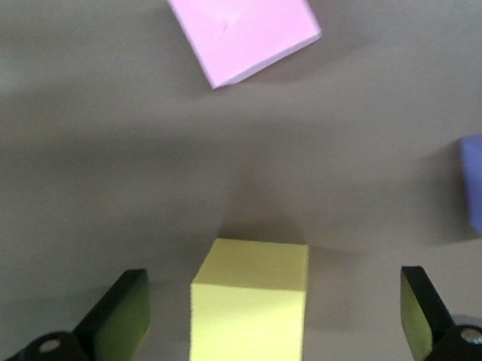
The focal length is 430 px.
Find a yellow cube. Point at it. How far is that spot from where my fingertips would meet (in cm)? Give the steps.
Where the fingertips would meet: at (275, 275), depth ~ 16.4 cm
Yellow cube: at (247, 322), depth ~ 23.0 cm
Ahead = object depth - fingertip depth = 23.0 - 16.4 = 6.6 cm
Right of the fingertips ~ -2.0 cm
Down from the fingertips ~ 5.0 cm
Straight-line distance = sqrt(ahead**2 + right**2 + down**2) = sqrt(6.6**2 + (-2.0)**2 + 5.0**2) = 8.5 cm
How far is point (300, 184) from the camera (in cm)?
28.0
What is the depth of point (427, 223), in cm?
28.0
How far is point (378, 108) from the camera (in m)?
0.271
